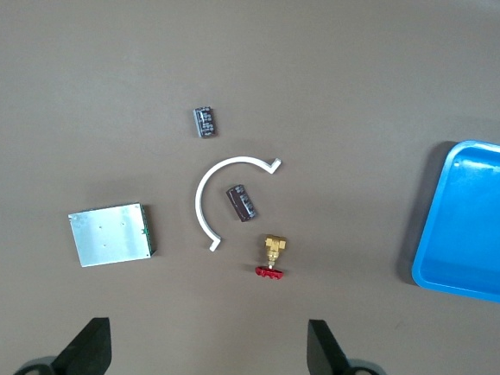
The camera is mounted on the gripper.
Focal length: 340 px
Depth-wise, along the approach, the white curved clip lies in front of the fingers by forty-two centimetres.
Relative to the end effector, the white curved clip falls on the right.
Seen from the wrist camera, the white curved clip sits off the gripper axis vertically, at ten centimetres up.
